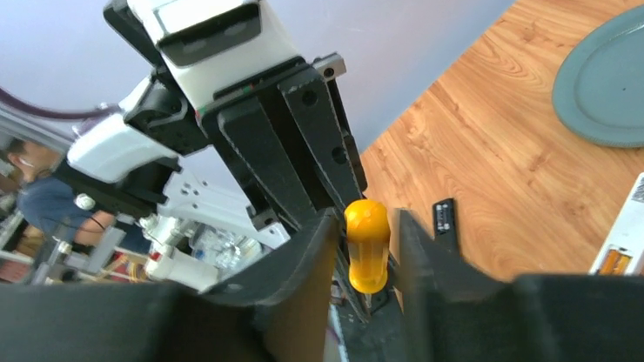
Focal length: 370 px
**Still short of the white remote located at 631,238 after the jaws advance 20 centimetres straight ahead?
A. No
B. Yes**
A.

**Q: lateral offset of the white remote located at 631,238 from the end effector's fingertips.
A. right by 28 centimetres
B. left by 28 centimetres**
A.

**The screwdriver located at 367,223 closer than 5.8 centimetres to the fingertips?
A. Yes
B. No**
A.

